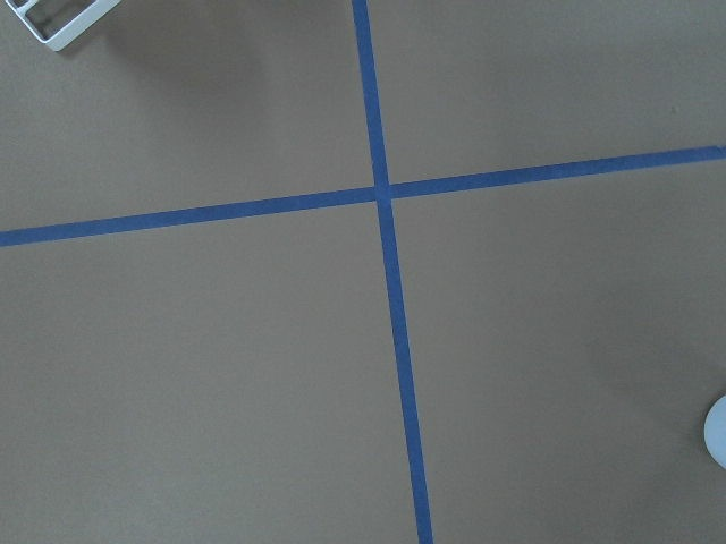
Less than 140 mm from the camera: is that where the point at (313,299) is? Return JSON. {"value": false}
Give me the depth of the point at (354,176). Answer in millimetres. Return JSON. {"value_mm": 357}
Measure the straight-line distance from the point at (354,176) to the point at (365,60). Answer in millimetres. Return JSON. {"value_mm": 78}
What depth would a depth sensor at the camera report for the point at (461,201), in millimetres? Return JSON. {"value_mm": 359}
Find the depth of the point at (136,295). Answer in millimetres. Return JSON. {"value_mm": 356}
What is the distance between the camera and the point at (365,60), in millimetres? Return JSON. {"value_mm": 355}
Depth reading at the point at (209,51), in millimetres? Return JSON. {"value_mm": 353}
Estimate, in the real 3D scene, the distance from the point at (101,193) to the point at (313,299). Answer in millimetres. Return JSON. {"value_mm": 159}
